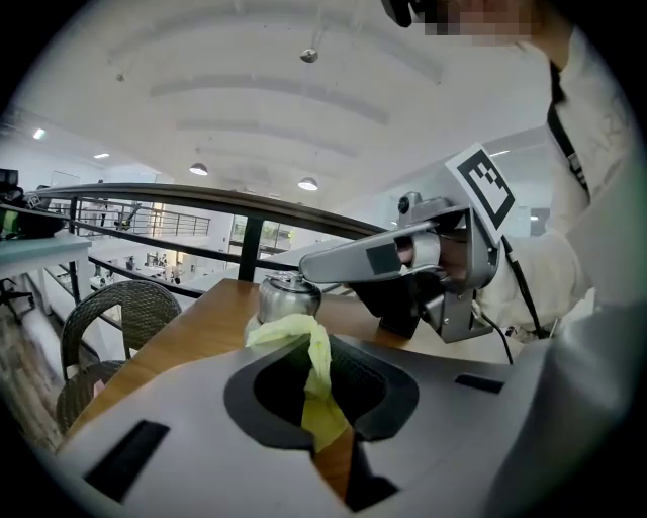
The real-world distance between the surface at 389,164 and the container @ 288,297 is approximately 134.1 inches.
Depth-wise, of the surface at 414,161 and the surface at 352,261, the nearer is the surface at 352,261.
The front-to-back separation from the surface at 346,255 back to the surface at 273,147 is 144.3 inches.
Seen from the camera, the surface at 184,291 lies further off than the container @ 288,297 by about 15.6 inches.
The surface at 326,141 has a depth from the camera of 132.5 inches.
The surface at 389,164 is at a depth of 101.6 inches.
